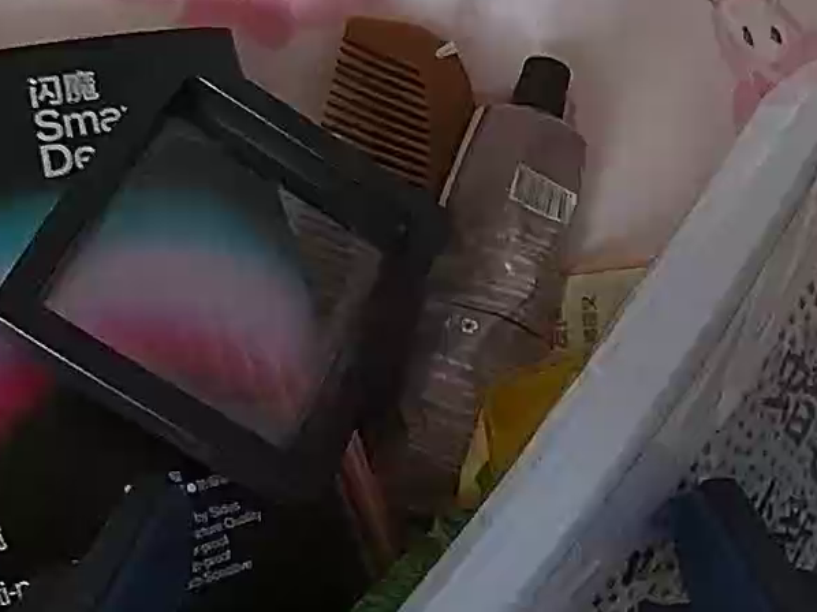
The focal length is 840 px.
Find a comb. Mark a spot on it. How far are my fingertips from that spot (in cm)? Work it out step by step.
Where the fingertips would meet: pixel (415, 499), depth ~ 13.1 cm
Comb: pixel (403, 99), depth ~ 19.6 cm
Forward = object depth - fingertip depth = 19.6 - 13.1 = 6.5 cm
Right of the fingertips ~ -0.3 cm
Down from the fingertips ~ -7.8 cm
Total distance = sqrt(forward**2 + right**2 + down**2) = sqrt(6.5**2 + (-0.3)**2 + (-7.8)**2) = 10.2 cm
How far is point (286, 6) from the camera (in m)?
0.194
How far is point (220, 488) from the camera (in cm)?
14.5
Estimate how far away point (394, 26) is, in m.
0.201
